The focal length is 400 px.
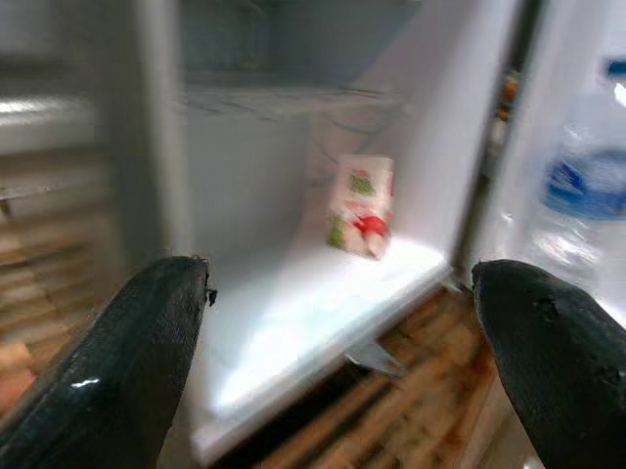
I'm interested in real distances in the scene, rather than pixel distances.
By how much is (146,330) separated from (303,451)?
306 millimetres

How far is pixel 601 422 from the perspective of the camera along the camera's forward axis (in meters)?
0.06

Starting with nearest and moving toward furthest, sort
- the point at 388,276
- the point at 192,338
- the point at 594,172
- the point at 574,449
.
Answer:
the point at 574,449, the point at 192,338, the point at 594,172, the point at 388,276

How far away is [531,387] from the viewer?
0.08m

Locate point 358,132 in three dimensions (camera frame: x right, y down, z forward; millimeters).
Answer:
(65, -133, 536)

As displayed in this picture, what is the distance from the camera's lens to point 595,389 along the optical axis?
0.200 feet

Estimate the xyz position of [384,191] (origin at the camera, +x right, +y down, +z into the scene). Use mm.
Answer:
(90, -48, 480)

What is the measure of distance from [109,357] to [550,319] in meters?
0.07

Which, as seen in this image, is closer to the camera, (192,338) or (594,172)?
(192,338)

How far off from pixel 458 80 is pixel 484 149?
3.30 inches

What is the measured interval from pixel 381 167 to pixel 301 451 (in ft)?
1.04

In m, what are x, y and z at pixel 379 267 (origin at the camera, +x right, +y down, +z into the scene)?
(0.083, 0.045, 0.482)

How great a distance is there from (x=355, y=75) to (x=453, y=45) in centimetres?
13.4

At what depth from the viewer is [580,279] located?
0.38m

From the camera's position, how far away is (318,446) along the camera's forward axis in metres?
0.33

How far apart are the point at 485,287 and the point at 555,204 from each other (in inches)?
13.15

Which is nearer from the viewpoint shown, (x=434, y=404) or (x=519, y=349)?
(x=519, y=349)

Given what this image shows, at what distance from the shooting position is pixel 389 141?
51.6 centimetres

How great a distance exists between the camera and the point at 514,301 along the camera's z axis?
3.23 inches

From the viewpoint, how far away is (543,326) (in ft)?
0.24

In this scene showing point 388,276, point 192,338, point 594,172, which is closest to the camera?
point 192,338

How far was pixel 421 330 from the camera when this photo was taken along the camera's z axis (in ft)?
1.50

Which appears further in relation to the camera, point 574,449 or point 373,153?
point 373,153
